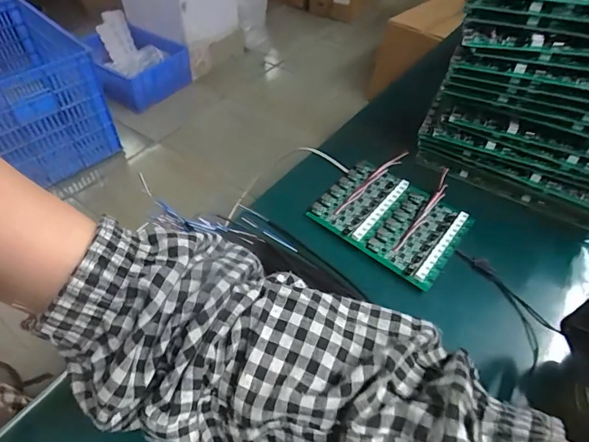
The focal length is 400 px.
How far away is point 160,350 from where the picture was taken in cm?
19.3

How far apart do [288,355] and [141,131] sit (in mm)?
1596

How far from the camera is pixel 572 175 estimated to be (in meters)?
0.375

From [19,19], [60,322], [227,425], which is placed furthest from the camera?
[19,19]

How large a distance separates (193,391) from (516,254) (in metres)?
0.338

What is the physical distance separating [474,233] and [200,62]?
63.58 inches

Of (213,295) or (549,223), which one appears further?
(549,223)

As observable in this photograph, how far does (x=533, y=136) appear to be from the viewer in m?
0.371

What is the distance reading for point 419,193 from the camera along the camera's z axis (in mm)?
417

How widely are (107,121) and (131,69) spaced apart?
0.368 meters

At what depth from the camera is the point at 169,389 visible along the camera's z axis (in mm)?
191

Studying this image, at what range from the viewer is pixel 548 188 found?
1.289 ft

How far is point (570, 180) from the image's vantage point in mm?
379

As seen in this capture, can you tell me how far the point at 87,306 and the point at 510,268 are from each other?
0.370m

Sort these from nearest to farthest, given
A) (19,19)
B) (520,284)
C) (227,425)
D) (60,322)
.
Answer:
1. (60,322)
2. (227,425)
3. (520,284)
4. (19,19)

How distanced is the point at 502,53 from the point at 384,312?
0.765ft

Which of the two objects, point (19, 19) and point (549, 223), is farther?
point (19, 19)

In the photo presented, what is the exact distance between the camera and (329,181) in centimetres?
41.4

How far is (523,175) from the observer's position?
39.6cm

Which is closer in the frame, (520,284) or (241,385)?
(241,385)

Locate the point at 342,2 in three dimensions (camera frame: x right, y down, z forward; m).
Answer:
(0.248, -1.174, 2.172)

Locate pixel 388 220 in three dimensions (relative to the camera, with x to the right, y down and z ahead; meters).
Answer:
(0.088, 0.000, 0.387)

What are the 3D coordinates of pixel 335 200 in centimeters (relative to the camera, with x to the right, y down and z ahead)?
(3.9, -2.1, 40.0)
